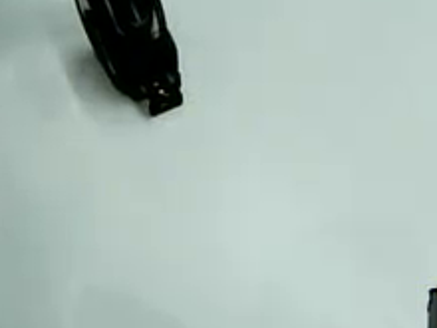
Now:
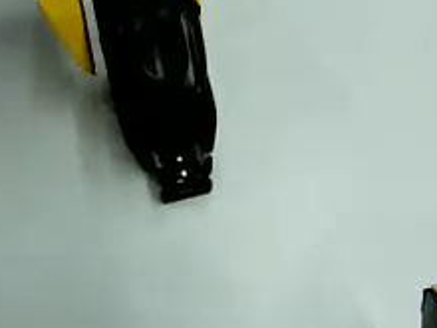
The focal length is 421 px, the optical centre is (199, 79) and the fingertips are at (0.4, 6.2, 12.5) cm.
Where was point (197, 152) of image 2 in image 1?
[169, 77]
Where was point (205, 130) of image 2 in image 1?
[172, 62]
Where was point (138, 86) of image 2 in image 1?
[116, 41]
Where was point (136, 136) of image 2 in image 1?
[123, 77]
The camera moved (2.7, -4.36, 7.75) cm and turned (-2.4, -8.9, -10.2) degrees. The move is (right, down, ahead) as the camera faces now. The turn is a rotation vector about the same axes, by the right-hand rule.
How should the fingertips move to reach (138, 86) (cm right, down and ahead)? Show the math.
Match in image 1: (116, 41)
Lens distortion: small
With the camera's turn undone = (116, 41) rotated by (2.4, 8.9, 10.2) degrees = (191, 16)
Disparity in y = 16 - 86 = -70 px
Pixels from centre = 16 - 79 = -63 px
Depth = (focal length · move down - pixels from centre · move ahead) / disparity = (421 · (-4.36) - (-63) · 7.75) / (-70) = (-1835.56 - (-488.25)) / (-70) = -1347.31 / (-70) = 19.2 cm
Right of the camera = (x - centre x) · depth / focal length = (138 - 199) · 19.2 / 421 = -2.8 cm
Down from the camera = (y - centre y) · depth / focal length = (86 - 79) · 19.2 / 421 = 0.3 cm
Offset = (right, down, depth) - fingertips = (-2.8, 0.3, 19.2) - (0.4, 6.2, 12.5) = (-3.2, -5.9, 6.7) cm
Would the fingertips close on that exact spot? no
